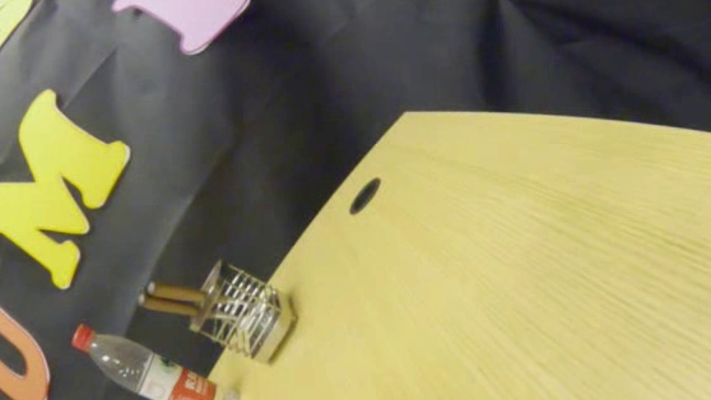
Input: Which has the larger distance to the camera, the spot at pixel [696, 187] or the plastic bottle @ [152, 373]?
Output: the plastic bottle @ [152, 373]
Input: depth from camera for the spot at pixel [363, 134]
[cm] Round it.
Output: 80 centimeters
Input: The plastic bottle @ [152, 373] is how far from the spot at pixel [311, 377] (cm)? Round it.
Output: 24 centimeters
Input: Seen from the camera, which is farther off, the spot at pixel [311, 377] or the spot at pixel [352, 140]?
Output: the spot at pixel [352, 140]
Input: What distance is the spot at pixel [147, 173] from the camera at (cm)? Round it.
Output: 73 centimeters
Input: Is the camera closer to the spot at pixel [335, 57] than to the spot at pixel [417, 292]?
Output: no
